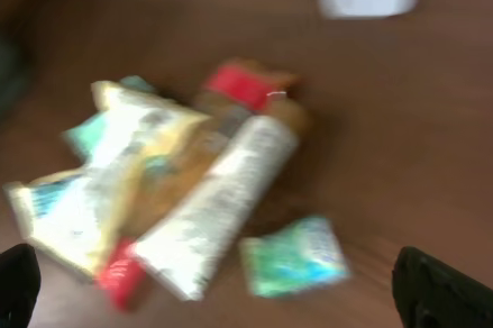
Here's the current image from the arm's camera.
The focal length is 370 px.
Along the tool's pointing axis, how far past the tip is the teal packet seen at (x=293, y=261)? Round it.
0.16 meters.
so is the teal packet seen at (x=293, y=261) left of the tool tip or what
No.
